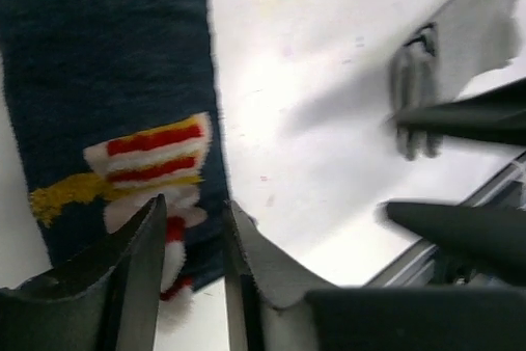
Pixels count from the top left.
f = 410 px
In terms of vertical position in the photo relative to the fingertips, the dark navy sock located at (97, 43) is further up.
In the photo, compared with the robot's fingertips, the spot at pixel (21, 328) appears lower.
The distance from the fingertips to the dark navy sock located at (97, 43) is 6.6 centimetres.
